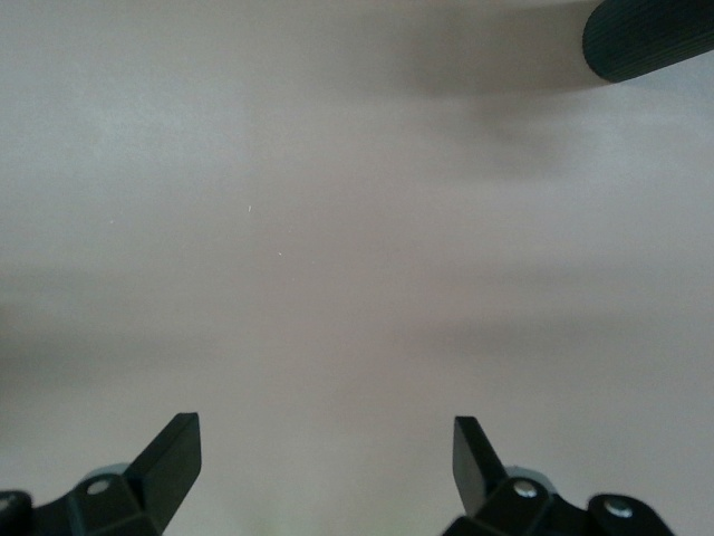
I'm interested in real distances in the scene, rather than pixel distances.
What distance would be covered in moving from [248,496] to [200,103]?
0.54 metres

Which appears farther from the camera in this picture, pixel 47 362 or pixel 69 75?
pixel 47 362

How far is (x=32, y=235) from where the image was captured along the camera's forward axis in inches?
20.95

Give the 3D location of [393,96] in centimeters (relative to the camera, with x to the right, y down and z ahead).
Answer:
(4.0, -20.5, 50.9)

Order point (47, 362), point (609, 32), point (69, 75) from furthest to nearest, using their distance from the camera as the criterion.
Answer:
point (47, 362)
point (69, 75)
point (609, 32)

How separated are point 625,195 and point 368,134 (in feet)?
1.09

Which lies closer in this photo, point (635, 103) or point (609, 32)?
point (609, 32)

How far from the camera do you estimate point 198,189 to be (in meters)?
0.53

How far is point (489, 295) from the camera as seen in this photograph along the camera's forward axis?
56.5 cm

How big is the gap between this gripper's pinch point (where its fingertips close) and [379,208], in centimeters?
39.8

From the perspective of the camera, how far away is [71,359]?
0.57 m

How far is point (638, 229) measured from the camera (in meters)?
0.55

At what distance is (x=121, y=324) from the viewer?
56.0cm

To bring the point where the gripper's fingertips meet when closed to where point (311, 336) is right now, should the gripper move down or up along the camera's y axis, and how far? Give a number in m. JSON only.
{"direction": "down", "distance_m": 0.028}

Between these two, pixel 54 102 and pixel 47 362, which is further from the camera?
pixel 47 362

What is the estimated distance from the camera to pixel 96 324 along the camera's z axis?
1.835ft

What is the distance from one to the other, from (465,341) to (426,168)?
23.3 cm

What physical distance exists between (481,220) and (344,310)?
0.21 meters

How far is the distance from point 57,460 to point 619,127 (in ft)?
2.85

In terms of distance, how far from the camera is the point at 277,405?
59.1 cm

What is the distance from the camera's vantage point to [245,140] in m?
0.52

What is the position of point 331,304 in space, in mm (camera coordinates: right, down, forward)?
(-36, 45, 562)

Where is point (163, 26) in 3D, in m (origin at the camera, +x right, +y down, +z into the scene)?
(-0.223, -0.276, 0.486)

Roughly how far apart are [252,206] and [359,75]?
201mm

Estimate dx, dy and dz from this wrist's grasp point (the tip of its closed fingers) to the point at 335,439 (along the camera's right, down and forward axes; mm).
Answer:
(-24, 178, 441)

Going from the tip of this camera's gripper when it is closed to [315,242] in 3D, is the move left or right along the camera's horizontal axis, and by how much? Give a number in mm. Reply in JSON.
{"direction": "left", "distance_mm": 45}

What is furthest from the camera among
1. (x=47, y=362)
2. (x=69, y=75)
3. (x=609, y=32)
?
(x=47, y=362)
